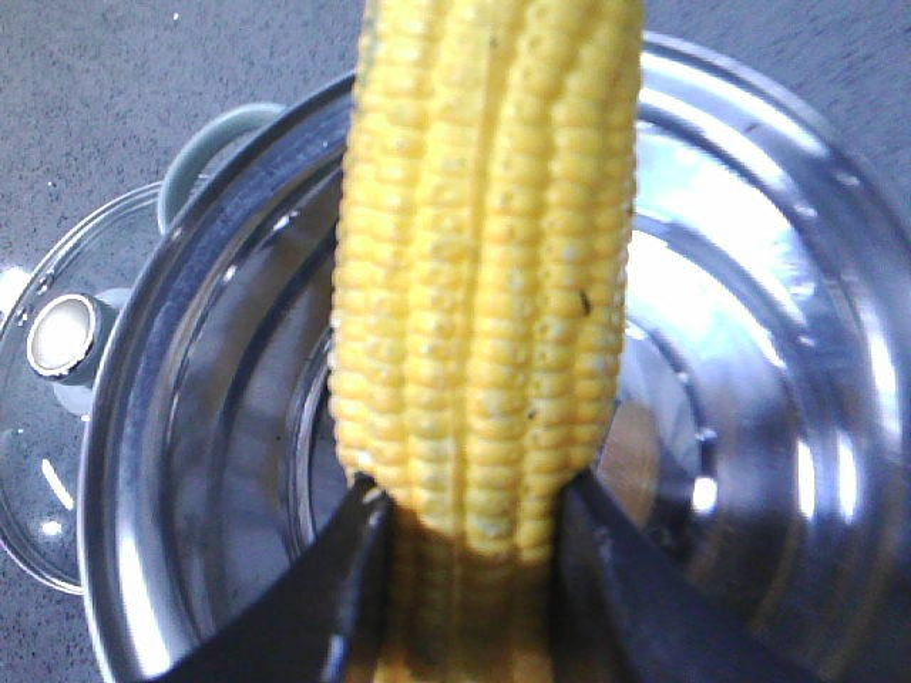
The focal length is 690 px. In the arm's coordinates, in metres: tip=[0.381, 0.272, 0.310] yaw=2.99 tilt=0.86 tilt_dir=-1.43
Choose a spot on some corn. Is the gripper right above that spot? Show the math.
Corn: pixel (488, 199)
Going straight down, the gripper lands at: (465, 515)
Gap right in the image ≈ 0.018 m
Gap up in the image ≈ 0.032 m
Image right, in the arm's axes = (cos(yaw), sin(yaw)) = (cos(2.99), sin(2.99)) = (-0.989, 0.151)
Image up, in the arm's axes = (-sin(yaw), cos(yaw)) = (-0.151, -0.989)
Move = gap right · image right + gap up · image up = 0.018 · (-0.989, 0.151) + 0.032 · (-0.151, -0.989) = (-0.023, -0.029) m
New position = tip + move = (0.381, 0.272) + (-0.023, -0.029) = (0.358, 0.243) m
Length of the move = √((-0.023)² + (-0.029)²) = 0.037 m
Lined up (within 0.02 m)? 0.037 ≥ 0.02, so no
